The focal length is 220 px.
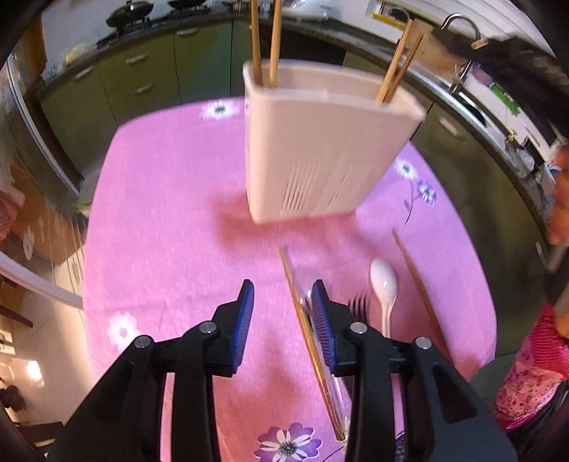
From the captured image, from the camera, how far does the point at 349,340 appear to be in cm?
7.4

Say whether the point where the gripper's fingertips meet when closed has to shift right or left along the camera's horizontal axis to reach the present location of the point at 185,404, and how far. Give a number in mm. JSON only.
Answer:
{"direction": "left", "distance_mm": 26}

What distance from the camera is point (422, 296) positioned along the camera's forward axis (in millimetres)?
229

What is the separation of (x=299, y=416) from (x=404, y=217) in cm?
28.6

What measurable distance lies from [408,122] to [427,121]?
67.9 centimetres

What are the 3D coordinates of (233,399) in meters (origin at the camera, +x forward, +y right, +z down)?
(0.157, -0.045, 0.155)

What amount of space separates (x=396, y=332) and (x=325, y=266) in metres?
0.116

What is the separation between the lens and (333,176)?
187mm

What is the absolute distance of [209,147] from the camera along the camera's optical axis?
0.292 m

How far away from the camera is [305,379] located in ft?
0.573

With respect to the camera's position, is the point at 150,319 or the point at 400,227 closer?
the point at 150,319

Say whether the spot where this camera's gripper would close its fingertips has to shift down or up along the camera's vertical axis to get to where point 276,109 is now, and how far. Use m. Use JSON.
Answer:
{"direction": "up", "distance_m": 0.107}

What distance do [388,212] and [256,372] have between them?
0.849 feet

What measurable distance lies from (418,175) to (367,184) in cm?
20.8

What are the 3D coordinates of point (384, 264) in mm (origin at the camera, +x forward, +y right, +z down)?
(242, 123, 38)

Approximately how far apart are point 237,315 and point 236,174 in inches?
8.66

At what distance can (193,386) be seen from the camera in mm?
48

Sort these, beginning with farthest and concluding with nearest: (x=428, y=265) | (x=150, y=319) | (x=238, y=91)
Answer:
(x=238, y=91)
(x=428, y=265)
(x=150, y=319)

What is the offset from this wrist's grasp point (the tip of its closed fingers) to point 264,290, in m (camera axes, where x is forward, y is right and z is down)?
(0.081, -0.017, 0.022)

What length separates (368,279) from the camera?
23.1 centimetres

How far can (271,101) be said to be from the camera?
0.354ft

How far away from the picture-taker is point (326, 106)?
11.6 cm

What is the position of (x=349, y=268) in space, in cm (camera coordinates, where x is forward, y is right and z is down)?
(23.4, 7.5, 3.9)

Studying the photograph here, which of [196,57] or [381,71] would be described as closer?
[381,71]

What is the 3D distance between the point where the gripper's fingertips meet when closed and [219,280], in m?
0.101

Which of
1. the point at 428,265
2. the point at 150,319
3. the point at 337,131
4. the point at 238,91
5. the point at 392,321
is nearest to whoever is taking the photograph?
the point at 337,131

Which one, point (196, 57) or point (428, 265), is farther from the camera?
point (196, 57)
